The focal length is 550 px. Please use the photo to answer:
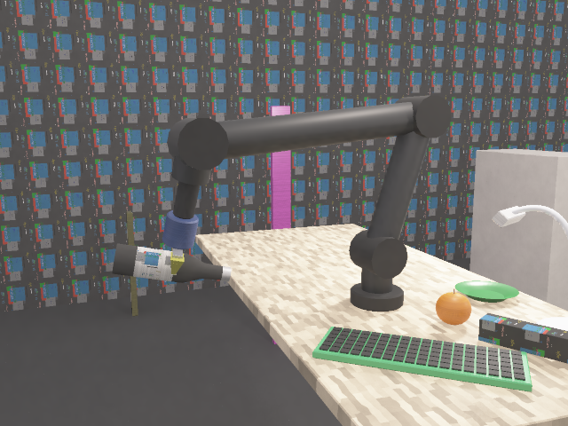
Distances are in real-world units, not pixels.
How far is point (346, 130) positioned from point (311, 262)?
62.1cm

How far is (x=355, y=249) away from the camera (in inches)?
50.01

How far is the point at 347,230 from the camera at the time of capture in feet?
6.937

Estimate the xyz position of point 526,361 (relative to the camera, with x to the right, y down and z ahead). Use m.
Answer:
(0.415, 0.255, 0.954)

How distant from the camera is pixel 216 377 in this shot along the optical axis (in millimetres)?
2675

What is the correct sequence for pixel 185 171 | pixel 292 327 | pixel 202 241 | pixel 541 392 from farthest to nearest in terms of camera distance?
pixel 202 241
pixel 292 327
pixel 185 171
pixel 541 392

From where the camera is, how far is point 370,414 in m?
0.806

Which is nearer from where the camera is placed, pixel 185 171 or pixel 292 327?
pixel 185 171

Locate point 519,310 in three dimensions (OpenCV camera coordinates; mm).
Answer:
(526, 217, 1244)

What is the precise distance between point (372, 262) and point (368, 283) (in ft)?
0.230

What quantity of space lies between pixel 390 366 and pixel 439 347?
11.6 centimetres

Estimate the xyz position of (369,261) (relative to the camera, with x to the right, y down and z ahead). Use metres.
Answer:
(0.189, 0.107, 1.213)

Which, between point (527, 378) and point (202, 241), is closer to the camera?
point (527, 378)

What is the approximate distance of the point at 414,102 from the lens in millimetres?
1213

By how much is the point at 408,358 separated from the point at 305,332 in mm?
232

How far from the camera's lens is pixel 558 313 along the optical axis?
1.223 meters

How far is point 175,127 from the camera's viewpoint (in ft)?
3.307

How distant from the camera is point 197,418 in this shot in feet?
7.576

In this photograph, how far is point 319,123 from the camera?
3.569 feet

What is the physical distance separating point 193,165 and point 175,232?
149mm

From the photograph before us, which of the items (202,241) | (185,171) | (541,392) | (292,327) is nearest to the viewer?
(541,392)

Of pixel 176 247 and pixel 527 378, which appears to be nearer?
pixel 527 378

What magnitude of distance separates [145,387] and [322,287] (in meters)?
1.534
